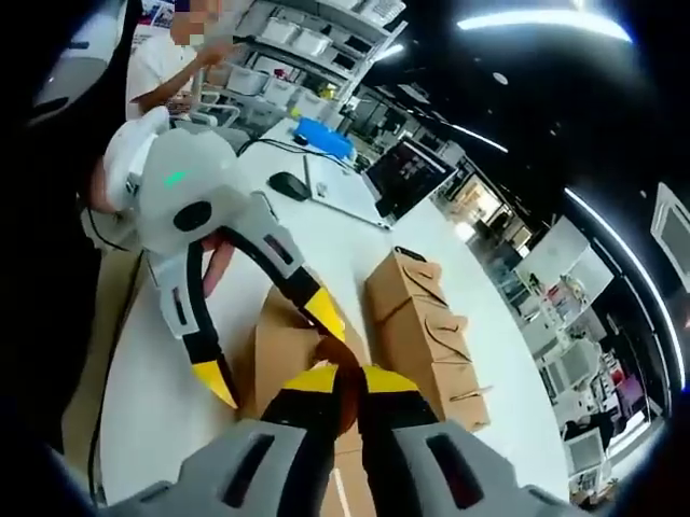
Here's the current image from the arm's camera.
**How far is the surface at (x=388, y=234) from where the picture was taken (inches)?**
approx. 24.6 inches

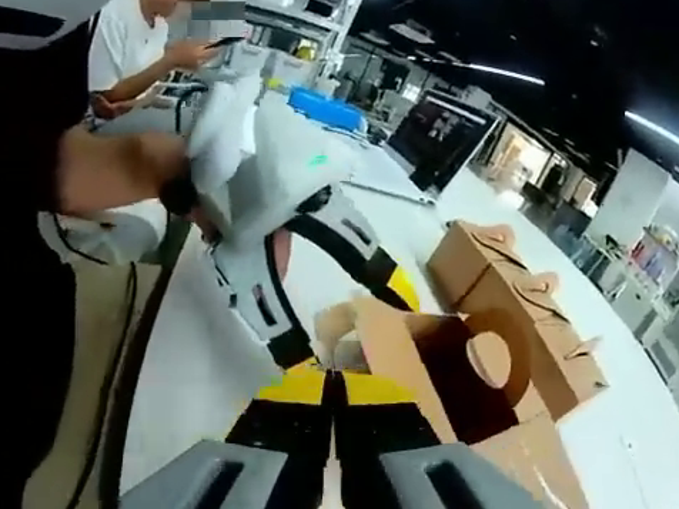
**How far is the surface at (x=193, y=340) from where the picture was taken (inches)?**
approx. 7.9 inches

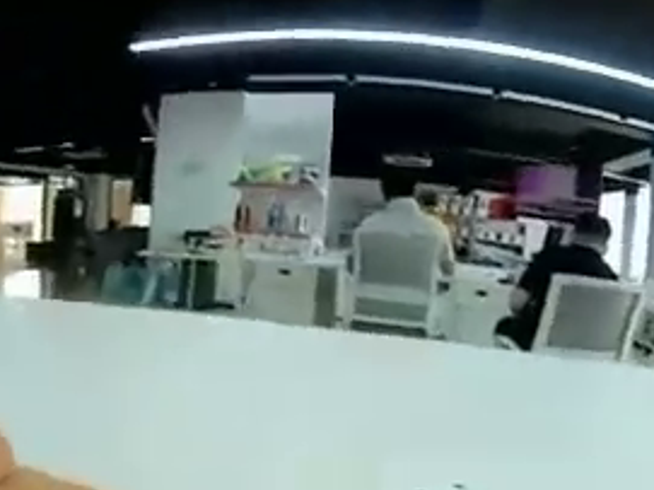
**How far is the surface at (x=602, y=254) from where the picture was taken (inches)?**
approx. 79.8 inches

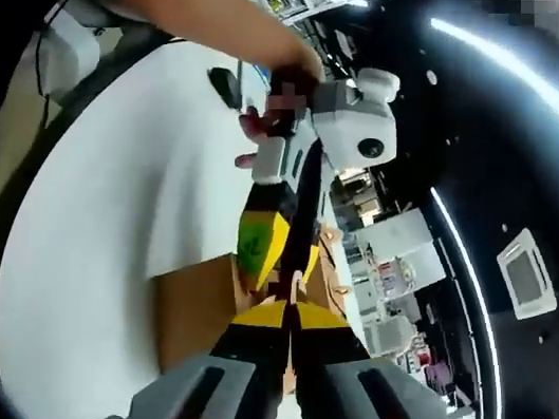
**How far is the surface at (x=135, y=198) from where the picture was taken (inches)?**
approx. 6.3 inches

